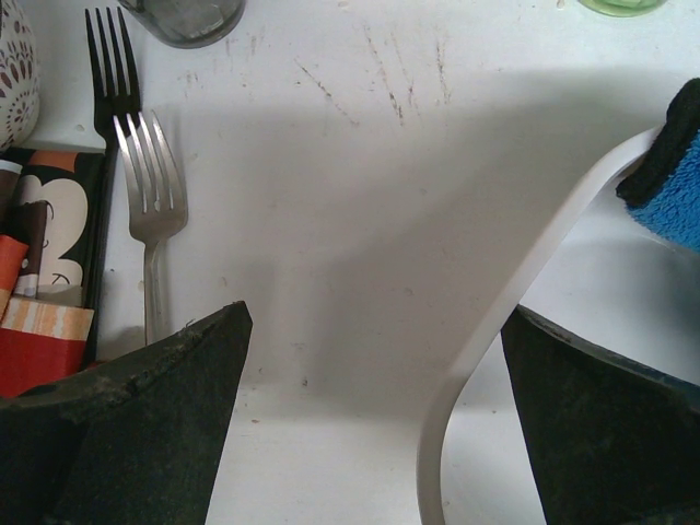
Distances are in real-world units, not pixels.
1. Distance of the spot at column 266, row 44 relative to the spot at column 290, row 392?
A string stretched from the spot at column 290, row 392 to the spot at column 266, row 44 would measure 0.170 m.
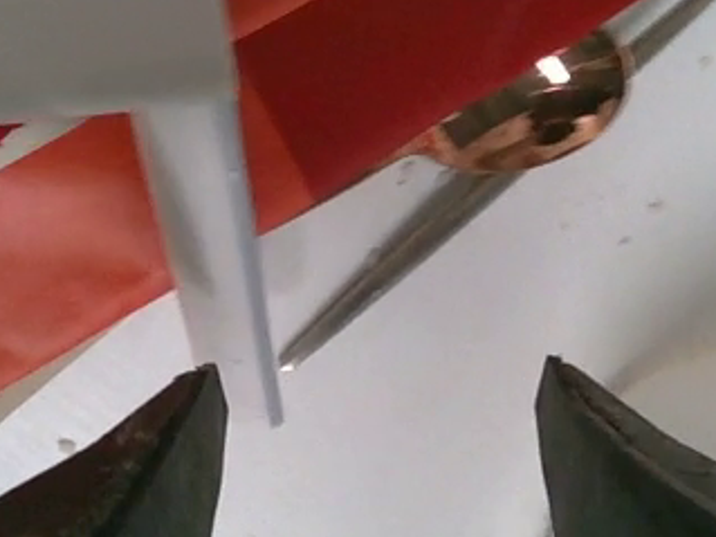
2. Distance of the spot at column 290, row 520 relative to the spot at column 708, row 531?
A string stretched from the spot at column 708, row 531 to the spot at column 290, row 520 would measure 0.212 m.
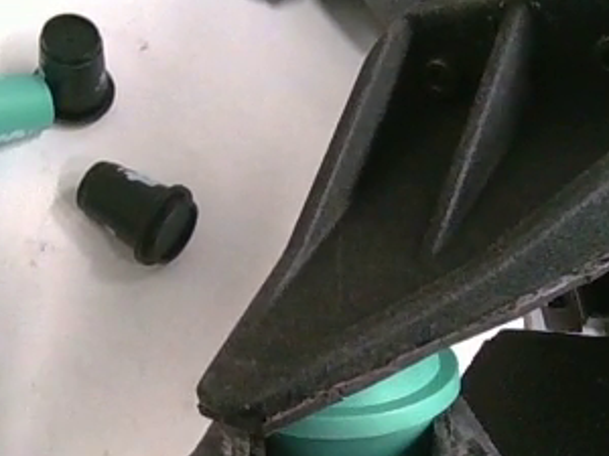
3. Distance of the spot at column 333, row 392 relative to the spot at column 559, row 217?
A string stretched from the spot at column 559, row 217 to the spot at column 333, row 392 would measure 0.036 m.
